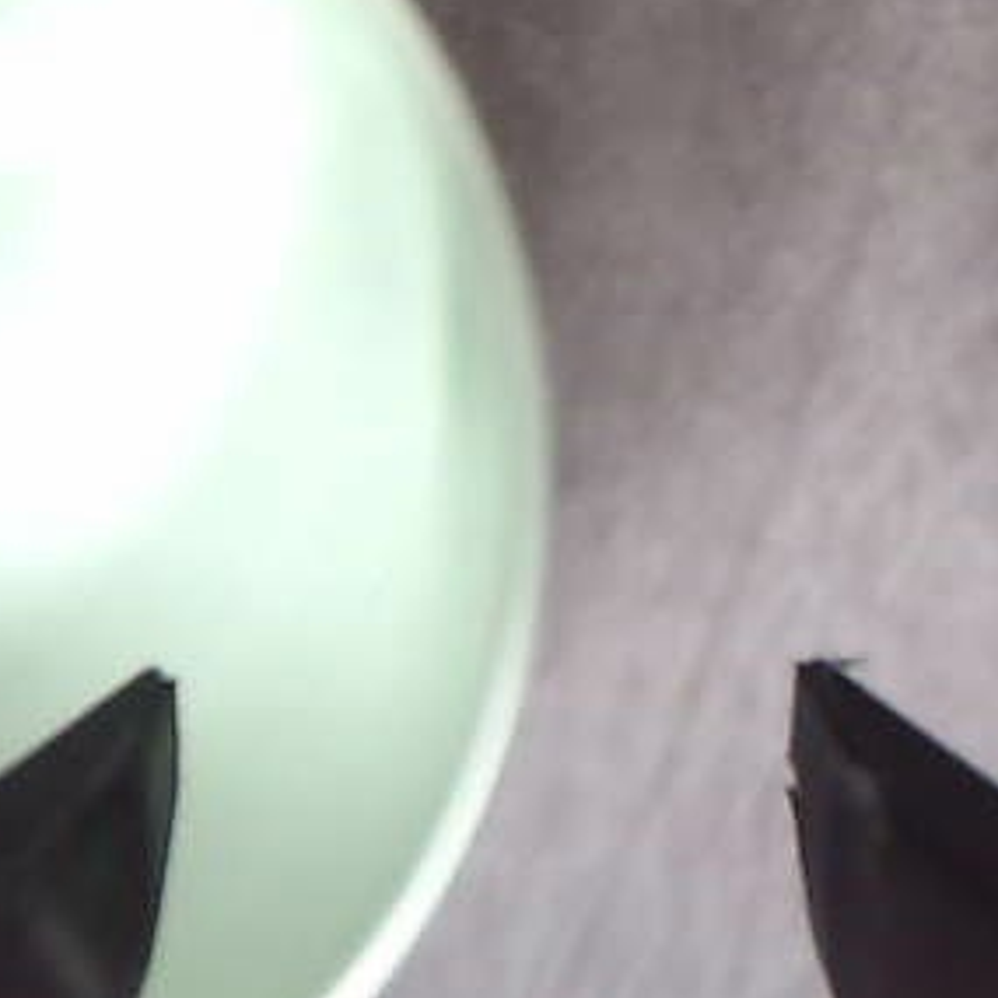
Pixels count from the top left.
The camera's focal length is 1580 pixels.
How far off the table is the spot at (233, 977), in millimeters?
The spot at (233, 977) is 45 mm above the table.
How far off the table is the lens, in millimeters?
The camera is 176 mm above the table.
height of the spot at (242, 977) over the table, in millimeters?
Measured up from the table, the spot at (242, 977) is at 46 mm.
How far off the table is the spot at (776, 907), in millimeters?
Measured up from the table, the spot at (776, 907) is at 0 mm.
